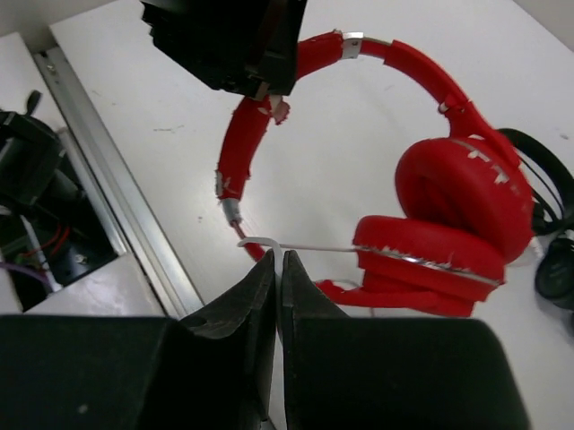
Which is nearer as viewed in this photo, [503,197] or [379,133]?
[503,197]

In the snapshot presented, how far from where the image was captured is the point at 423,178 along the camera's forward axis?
215 mm

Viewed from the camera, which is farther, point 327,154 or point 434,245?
point 327,154

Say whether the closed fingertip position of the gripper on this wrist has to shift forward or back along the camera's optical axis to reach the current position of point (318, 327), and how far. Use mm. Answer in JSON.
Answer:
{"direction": "back", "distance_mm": 116}

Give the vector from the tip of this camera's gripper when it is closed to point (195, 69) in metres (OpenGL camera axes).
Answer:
(-0.041, 0.088, -0.018)

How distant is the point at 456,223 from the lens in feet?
0.68

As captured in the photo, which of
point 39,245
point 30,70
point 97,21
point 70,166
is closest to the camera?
point 39,245

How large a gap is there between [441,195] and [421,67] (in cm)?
9.0

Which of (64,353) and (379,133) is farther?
(379,133)

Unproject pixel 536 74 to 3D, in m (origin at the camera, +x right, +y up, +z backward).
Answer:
(0.383, 0.218, -0.550)

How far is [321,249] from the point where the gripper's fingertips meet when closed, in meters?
0.28

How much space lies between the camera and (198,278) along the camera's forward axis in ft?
1.33

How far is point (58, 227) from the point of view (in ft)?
1.34

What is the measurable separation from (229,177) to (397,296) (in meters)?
0.12

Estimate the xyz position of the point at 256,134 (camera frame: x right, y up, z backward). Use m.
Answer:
(-0.024, 0.049, -0.220)

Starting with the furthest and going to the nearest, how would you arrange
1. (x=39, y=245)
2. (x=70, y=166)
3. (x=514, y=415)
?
(x=70, y=166), (x=39, y=245), (x=514, y=415)

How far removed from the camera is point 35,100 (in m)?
0.41

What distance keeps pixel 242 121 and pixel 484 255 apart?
0.16m

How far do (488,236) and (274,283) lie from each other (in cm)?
14.4

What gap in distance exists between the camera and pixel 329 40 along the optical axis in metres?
0.23

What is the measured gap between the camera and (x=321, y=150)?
47.6cm

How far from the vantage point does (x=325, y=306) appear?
0.09 meters

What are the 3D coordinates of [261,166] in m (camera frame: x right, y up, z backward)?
(-0.044, 0.061, -0.463)

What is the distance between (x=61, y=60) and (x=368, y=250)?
56.5 centimetres

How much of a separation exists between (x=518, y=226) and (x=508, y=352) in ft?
0.90

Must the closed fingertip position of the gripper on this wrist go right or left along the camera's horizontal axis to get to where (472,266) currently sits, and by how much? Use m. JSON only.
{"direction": "right", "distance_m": 0.101}

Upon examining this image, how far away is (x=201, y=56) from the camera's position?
160mm
